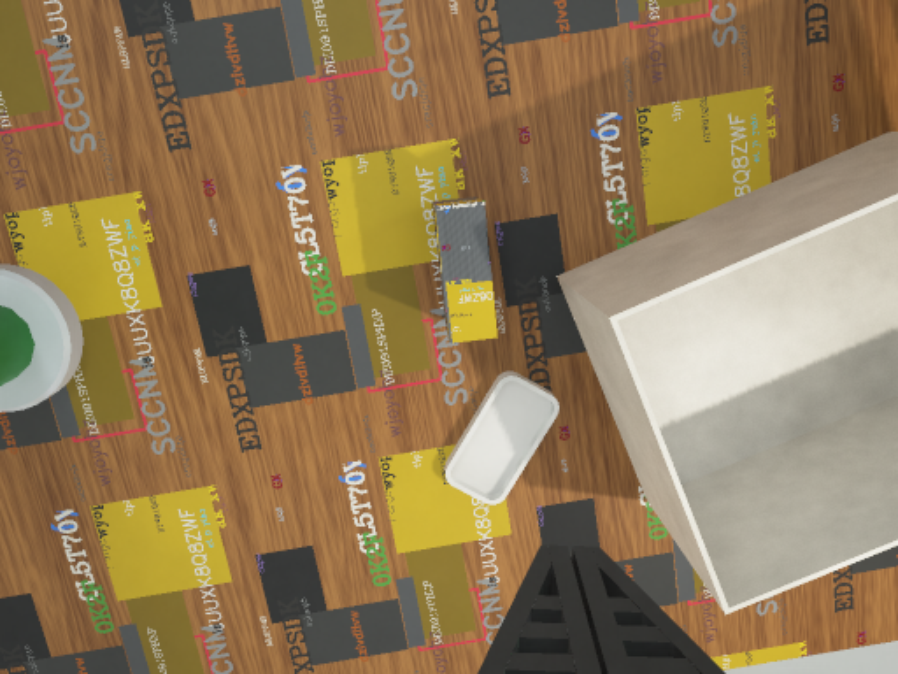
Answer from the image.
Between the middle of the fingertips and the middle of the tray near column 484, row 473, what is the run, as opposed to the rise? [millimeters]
106 millimeters
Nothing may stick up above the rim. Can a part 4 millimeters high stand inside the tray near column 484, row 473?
yep
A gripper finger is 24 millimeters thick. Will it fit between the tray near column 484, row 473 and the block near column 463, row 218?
yep
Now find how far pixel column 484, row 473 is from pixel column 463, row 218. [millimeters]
182 millimeters
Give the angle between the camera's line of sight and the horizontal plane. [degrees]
77°
